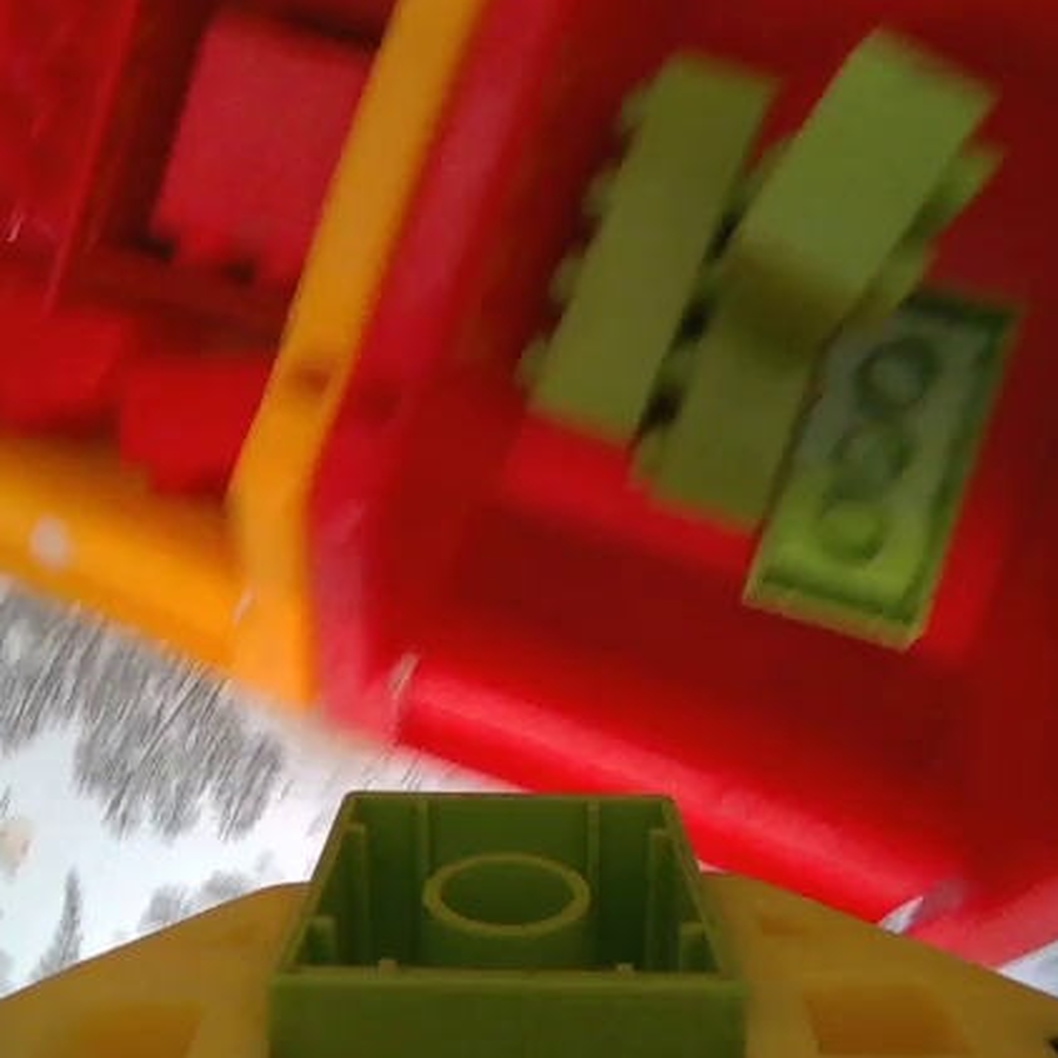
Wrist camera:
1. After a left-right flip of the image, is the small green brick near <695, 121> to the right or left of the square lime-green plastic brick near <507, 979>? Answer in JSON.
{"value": "left"}
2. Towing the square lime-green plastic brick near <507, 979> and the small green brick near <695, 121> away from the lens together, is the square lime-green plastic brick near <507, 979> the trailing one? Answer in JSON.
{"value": "yes"}
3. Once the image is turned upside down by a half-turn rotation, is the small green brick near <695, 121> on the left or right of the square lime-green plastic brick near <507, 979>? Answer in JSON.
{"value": "left"}
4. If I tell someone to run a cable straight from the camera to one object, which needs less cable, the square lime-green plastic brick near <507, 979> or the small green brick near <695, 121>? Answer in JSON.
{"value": "the square lime-green plastic brick"}
